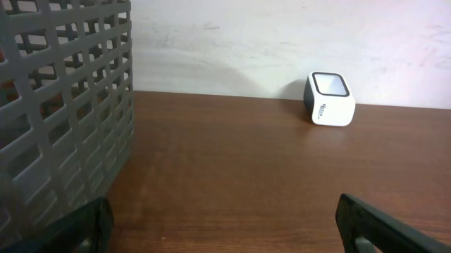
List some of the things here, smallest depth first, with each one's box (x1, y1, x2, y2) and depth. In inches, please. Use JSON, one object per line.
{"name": "gray plastic basket", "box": [0, 0, 134, 247], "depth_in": 7.3}
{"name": "white cube device", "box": [304, 72, 355, 126], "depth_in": 19.3}

